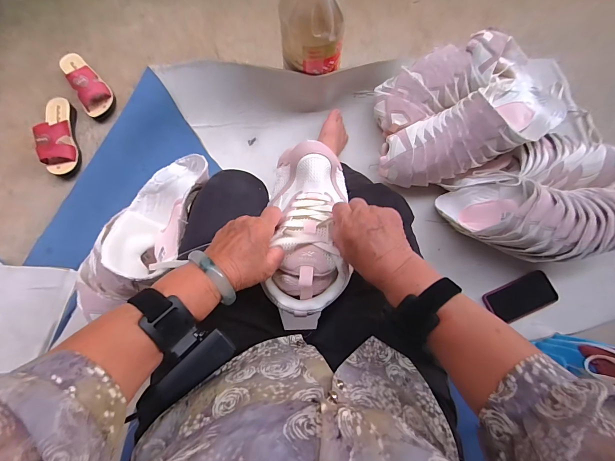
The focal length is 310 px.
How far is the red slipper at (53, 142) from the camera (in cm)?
82.4
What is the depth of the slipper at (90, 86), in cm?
86.7
